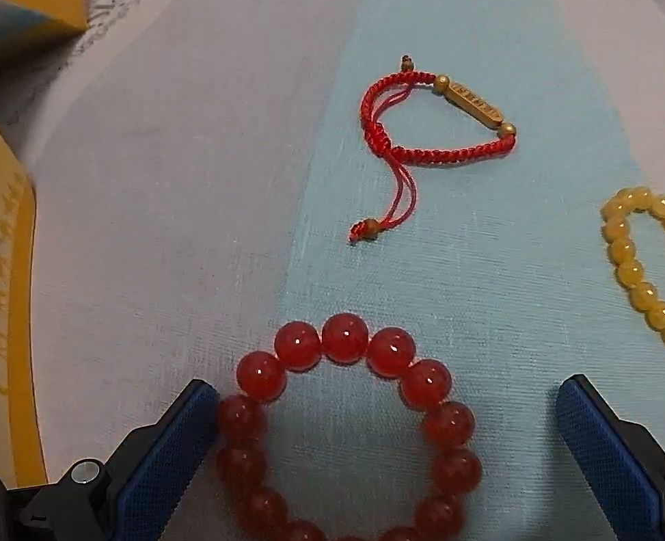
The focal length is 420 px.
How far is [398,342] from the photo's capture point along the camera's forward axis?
4.56 inches

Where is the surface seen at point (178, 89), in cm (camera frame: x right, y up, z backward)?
(-8.0, 9.1, -19.0)

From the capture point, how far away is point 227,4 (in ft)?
0.794

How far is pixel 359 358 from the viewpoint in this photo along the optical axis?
119mm

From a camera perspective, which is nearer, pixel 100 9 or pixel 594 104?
pixel 594 104

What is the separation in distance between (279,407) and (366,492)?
34 mm

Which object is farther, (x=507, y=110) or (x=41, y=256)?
(x=507, y=110)

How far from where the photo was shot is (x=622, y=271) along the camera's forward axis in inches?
4.86

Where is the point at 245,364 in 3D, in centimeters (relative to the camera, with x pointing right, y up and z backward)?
(-2.5, -2.6, -11.5)

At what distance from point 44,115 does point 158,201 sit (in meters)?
0.130

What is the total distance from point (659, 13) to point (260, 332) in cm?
45.3

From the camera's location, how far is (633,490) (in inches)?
2.28

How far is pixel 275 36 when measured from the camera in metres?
0.210

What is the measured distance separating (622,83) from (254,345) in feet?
0.788

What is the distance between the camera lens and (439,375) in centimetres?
11.1

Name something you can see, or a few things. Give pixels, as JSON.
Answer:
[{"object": "red bead bracelet", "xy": [347, 444]}]

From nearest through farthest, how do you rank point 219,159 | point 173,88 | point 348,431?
point 348,431 < point 219,159 < point 173,88

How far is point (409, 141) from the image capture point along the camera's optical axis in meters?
0.160
